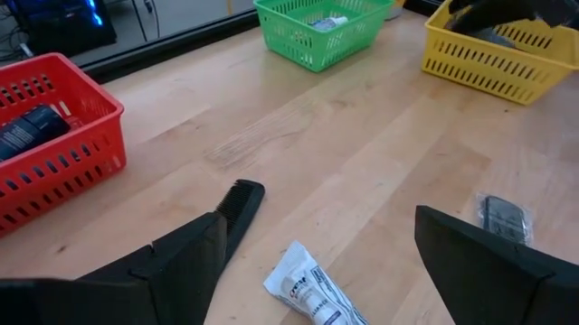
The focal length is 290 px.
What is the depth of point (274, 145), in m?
0.267
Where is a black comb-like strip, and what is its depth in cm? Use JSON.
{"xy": [242, 203], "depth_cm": 21.8}
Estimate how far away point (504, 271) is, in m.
0.066
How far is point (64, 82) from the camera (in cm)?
24.7
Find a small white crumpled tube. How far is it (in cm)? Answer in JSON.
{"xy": [312, 289], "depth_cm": 15.9}
